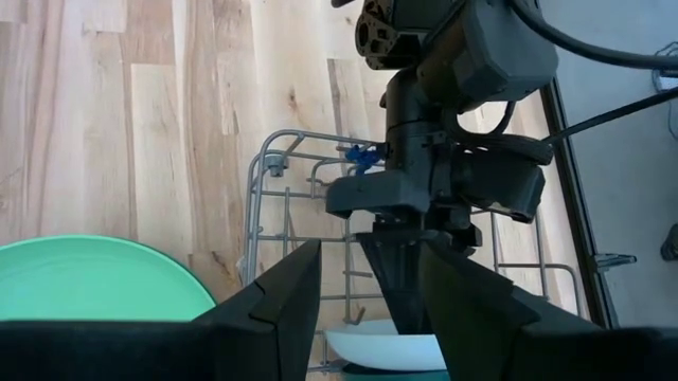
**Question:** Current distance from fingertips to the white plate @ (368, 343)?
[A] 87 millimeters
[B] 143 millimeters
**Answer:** [B] 143 millimeters

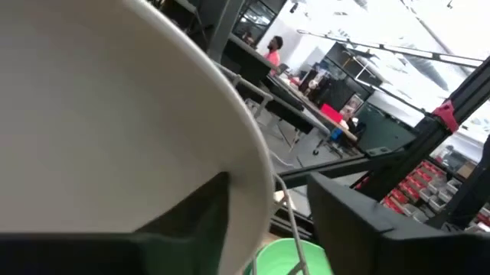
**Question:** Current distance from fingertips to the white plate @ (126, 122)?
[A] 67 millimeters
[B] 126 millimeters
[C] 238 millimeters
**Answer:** [A] 67 millimeters

